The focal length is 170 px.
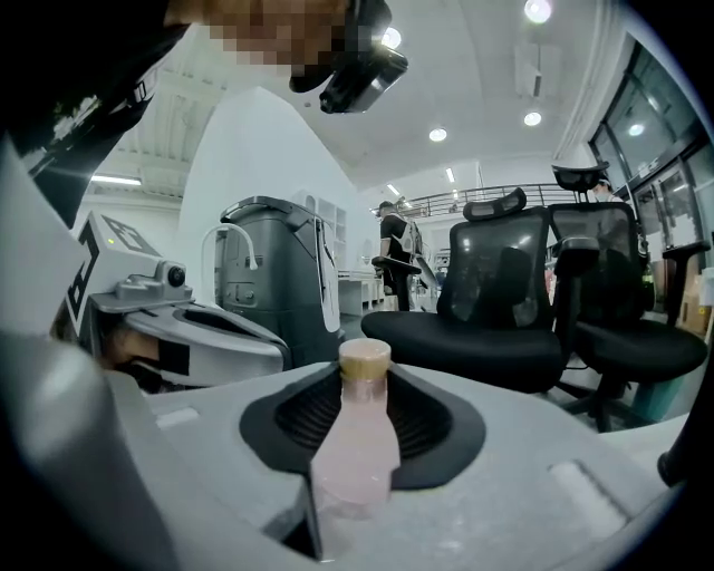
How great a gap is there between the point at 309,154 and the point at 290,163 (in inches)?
20.18

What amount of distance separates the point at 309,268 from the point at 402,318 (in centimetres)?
61.3

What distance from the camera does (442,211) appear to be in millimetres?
5266

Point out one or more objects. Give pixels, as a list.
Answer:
- tan cap (365, 358)

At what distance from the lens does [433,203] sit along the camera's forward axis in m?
5.344

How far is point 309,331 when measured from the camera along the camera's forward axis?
3.039 feet

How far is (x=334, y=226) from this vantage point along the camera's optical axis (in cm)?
262.7

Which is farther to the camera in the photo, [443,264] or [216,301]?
[443,264]

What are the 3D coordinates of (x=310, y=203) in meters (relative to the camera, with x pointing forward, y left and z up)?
(2.229, 0.714, 1.129)

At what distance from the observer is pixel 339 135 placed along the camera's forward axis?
444.1 centimetres

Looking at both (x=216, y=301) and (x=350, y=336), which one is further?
(x=350, y=336)

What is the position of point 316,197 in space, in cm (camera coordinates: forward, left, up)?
(230.2, 65.7, 125.3)

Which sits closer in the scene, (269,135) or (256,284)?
(256,284)

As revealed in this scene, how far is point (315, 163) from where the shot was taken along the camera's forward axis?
7.938 feet

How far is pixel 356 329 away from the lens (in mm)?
2018

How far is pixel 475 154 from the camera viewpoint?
13.450 feet

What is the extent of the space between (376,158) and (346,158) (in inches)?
45.22

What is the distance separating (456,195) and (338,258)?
5.007 m
